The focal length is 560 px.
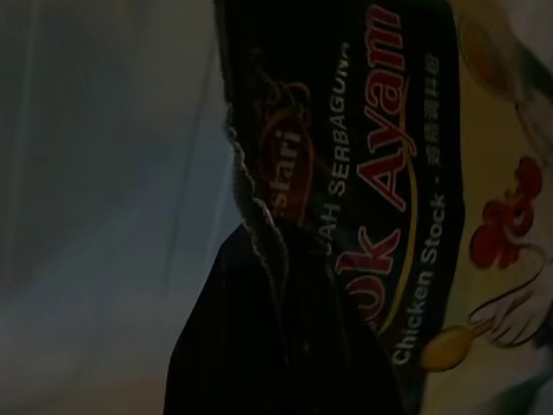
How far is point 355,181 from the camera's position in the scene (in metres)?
0.107

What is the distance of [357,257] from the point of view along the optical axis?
10.9 centimetres

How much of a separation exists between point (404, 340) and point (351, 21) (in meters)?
0.066

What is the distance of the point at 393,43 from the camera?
0.113 metres

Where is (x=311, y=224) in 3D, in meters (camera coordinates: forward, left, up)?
(0.102, -0.006, -0.003)

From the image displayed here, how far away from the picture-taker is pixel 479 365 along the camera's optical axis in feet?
0.454

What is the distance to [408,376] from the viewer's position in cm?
12.5

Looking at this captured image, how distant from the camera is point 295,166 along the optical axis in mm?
99

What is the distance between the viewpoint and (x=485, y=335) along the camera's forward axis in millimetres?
135

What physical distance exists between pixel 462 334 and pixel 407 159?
1.74 inches

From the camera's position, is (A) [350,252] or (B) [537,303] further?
(B) [537,303]

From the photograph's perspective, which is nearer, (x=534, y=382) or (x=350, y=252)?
(x=350, y=252)

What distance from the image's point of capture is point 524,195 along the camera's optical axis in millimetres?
135

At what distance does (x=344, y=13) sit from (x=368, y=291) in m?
0.054

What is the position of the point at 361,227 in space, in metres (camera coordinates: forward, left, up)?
(0.108, -0.016, -0.004)

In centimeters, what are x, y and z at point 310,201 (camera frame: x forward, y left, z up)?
(10.2, -0.6, 0.1)

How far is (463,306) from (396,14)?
0.213 feet

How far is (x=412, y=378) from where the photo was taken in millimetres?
126

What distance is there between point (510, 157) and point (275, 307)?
0.083m

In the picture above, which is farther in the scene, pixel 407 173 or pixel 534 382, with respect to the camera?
pixel 534 382
